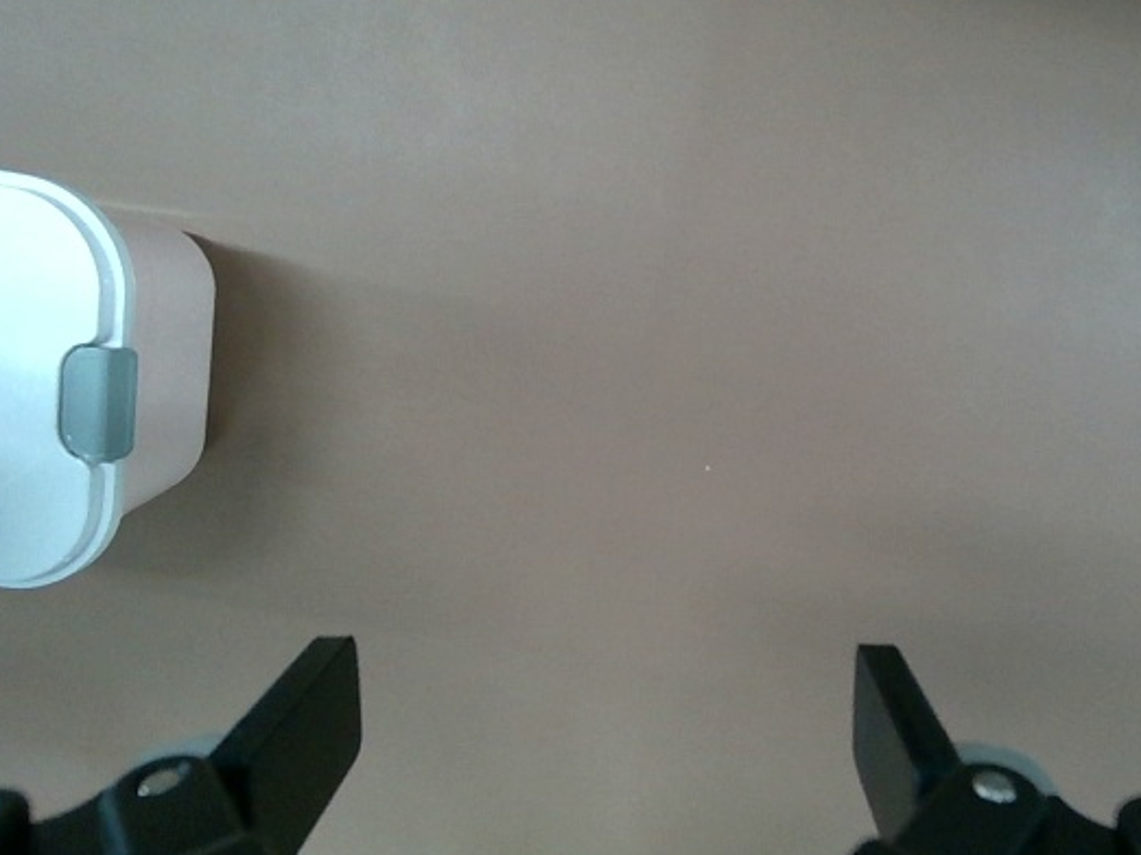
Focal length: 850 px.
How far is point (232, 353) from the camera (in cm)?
62.1
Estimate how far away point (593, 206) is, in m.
0.601
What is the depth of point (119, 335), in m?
0.474
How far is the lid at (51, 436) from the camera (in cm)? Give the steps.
True span ≈ 22.9 cm
Edge pixels: (51, 184), (51, 580)
Apparent span = 580 - 184 = 396 px
Distance from the camera = focal length · true span / apparent span = 850 · 22.9 / 396 = 49.2 cm
